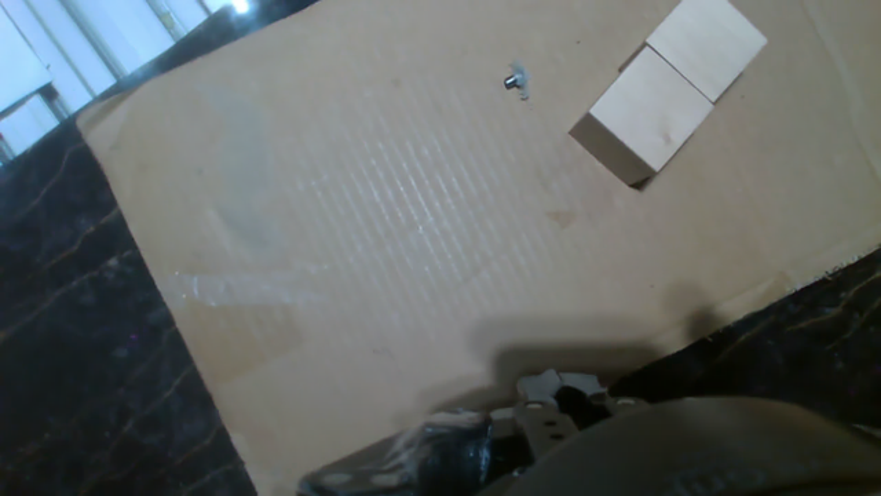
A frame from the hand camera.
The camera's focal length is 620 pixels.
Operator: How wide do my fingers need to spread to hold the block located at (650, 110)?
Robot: ~0.065 meters
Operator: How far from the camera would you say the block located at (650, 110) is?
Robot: ~0.340 meters
